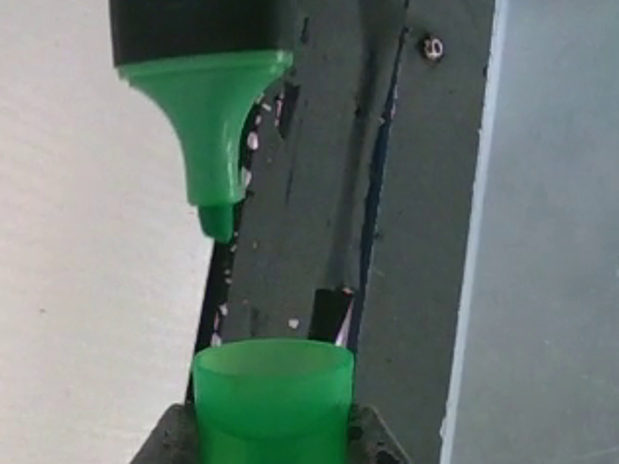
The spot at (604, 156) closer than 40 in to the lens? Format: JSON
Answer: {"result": true}
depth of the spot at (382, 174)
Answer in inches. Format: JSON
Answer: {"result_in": 12.5}
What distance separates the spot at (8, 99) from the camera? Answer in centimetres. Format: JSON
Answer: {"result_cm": 21.8}
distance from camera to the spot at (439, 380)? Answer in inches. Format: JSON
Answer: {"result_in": 13.0}
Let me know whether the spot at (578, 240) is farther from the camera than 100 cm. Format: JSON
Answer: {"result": false}
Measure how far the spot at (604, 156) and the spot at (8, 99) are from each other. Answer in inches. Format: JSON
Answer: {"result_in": 13.0}
